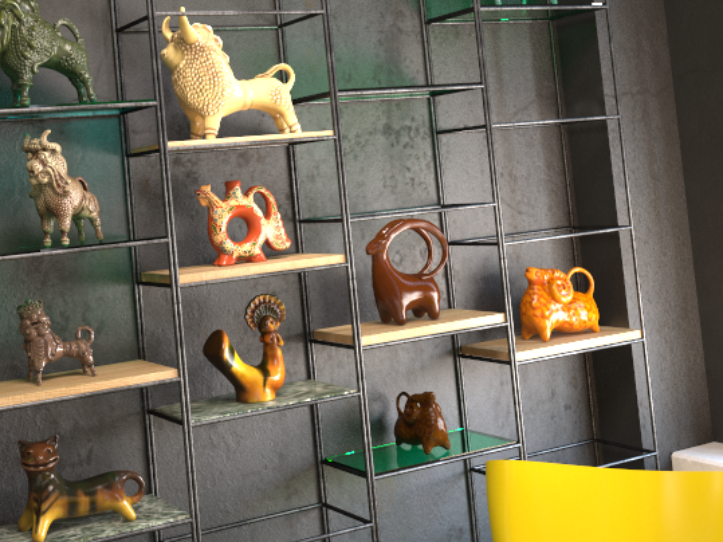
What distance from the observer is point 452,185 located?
12.0 feet

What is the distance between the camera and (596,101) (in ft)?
12.3

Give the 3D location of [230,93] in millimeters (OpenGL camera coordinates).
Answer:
(-336, 453, -3002)

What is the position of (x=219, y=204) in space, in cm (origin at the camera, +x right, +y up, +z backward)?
(-37, 17, -308)

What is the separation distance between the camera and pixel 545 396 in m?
3.85

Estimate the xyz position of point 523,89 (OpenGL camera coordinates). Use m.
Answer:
(0.52, 0.58, -3.79)

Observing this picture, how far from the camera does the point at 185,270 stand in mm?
3071

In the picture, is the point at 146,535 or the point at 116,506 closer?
the point at 116,506

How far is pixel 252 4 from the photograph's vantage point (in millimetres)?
3287

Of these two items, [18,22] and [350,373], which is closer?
[18,22]

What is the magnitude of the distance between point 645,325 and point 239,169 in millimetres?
1398

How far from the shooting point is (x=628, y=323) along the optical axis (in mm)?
3783

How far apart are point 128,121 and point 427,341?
113 cm

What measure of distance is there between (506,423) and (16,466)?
1516 mm

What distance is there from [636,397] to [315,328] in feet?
3.49

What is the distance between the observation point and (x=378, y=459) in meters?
3.36

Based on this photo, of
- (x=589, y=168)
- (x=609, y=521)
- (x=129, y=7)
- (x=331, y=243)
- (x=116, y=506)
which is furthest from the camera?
(x=589, y=168)

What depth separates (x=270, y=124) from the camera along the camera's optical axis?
131 inches

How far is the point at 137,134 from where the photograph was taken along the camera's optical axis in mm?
3118

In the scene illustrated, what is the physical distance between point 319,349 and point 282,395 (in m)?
0.27

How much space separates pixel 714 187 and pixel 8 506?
230cm

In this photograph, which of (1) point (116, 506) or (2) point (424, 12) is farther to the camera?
(2) point (424, 12)

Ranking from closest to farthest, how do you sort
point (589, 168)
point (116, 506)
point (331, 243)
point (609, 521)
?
point (609, 521) → point (116, 506) → point (331, 243) → point (589, 168)
